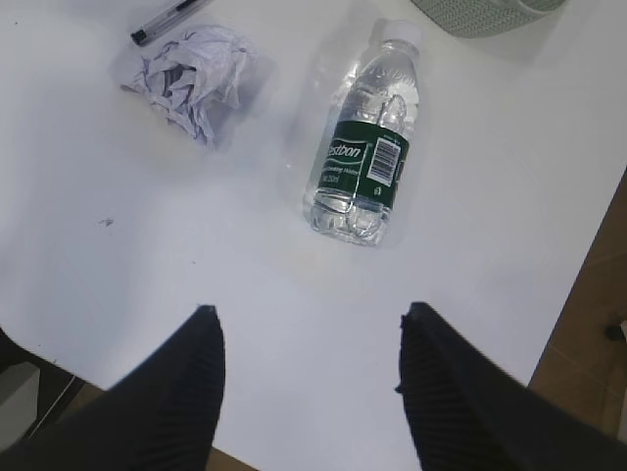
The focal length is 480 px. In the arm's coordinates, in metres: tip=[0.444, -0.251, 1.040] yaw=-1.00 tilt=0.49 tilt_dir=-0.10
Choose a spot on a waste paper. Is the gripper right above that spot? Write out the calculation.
Waste paper: pixel (191, 69)
Going straight down, the gripper lands at: (198, 234)
Gap right in the picture ~ -0.006 m
Gap up in the picture ~ 0.112 m
Picture right, in the arm's axes = (cos(yaw), sin(yaw)) = (cos(-1.00), sin(-1.00)) = (0.540, -0.841)
Picture up, in the arm's axes = (-sin(yaw), cos(yaw)) = (0.841, 0.540)
Move = gap right * picture right + gap up * picture up = -0.006 * (0.540, -0.841) + 0.112 * (0.841, 0.540) = (0.091, 0.066) m
Goal = tip + move = (0.444, -0.251) + (0.091, 0.066) = (0.535, -0.185) m
Length of the move = sqrt(0.091**2 + 0.066**2) = 0.112 m
Lined up (within 0.02 m)? 0.112 >= 0.02, so no
